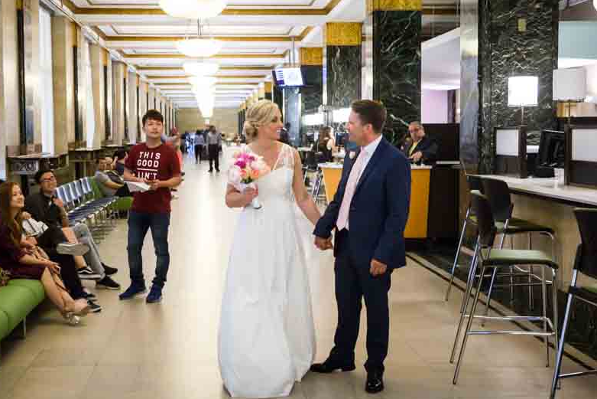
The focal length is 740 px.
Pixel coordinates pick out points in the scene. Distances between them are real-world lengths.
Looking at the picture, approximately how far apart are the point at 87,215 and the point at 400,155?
19.9 feet

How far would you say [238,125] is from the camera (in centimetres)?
6032

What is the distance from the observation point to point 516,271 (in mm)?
7022

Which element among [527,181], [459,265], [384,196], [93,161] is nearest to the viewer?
[384,196]

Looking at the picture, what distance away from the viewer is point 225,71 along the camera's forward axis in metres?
28.8

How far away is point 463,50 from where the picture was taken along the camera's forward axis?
8.16 metres

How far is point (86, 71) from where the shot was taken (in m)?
18.0

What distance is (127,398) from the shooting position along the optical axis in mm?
3826

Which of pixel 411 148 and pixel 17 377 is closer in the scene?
pixel 17 377

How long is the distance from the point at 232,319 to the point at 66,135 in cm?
1174

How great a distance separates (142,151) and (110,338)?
5.87 ft

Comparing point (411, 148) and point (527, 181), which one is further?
point (411, 148)

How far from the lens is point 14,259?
17.0 ft

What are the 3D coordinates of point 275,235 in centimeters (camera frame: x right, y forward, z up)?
(-12, 396, -19)

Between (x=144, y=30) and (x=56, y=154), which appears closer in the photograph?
(x=56, y=154)

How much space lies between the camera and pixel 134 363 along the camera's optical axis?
4.44 m

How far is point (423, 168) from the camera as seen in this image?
869 centimetres

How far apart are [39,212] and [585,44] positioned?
14991mm

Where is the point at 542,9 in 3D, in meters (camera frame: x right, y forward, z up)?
(2.51, 7.65, 1.95)

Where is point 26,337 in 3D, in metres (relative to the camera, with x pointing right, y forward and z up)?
(-1.84, 4.94, -0.93)

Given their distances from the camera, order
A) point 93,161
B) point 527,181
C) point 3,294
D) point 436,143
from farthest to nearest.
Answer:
point 93,161 → point 436,143 → point 527,181 → point 3,294

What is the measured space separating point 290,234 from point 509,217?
6.62ft

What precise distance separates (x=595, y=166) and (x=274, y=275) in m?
2.99
